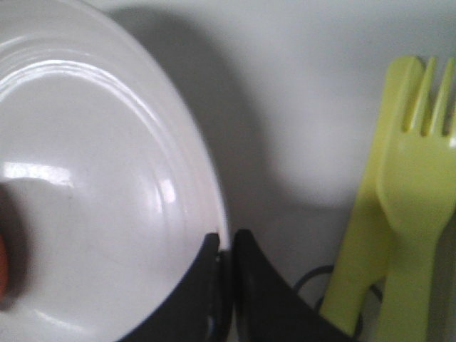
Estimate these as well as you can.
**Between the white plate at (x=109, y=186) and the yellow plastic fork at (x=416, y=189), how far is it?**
11.9 cm

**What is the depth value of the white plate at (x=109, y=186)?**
15.4 cm

